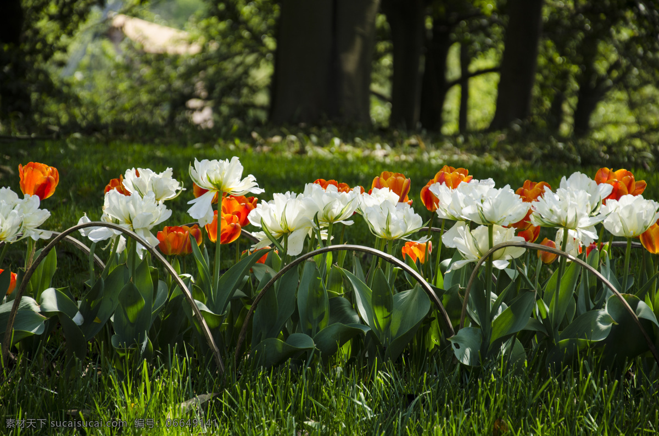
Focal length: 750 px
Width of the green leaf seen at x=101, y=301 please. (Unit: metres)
Something like 0.07 m.
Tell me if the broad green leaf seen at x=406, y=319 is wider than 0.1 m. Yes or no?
No
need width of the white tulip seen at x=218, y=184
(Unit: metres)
Just about 0.14 m.
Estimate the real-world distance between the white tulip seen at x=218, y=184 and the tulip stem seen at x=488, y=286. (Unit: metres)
About 0.59 m.
